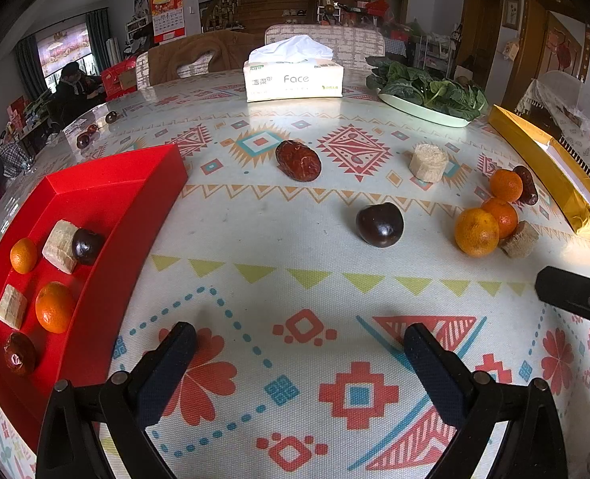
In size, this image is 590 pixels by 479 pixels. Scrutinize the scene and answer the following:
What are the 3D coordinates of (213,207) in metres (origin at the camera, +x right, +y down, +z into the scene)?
(-0.060, -0.024, 0.172)

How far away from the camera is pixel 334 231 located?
0.155 meters

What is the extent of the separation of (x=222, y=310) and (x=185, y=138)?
22.5 centimetres

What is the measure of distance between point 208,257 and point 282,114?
219 millimetres

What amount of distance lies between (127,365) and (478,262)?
23.1 cm

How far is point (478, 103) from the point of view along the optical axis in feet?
0.877

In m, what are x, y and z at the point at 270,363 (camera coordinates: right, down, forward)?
(-0.012, 0.058, 0.105)

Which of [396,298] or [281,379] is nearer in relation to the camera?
[281,379]

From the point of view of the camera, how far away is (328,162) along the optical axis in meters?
0.205

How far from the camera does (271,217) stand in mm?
164

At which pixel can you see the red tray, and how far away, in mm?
(115,192), 190 mm

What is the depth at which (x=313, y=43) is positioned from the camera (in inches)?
11.58

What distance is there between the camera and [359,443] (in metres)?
0.078

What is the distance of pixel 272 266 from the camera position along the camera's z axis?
0.139 m

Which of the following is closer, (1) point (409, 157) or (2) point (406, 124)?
(1) point (409, 157)

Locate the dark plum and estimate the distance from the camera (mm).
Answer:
(379, 224), 131 mm

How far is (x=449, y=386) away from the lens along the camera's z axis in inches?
2.40

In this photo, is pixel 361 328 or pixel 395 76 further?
pixel 395 76

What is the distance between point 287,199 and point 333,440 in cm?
15.2
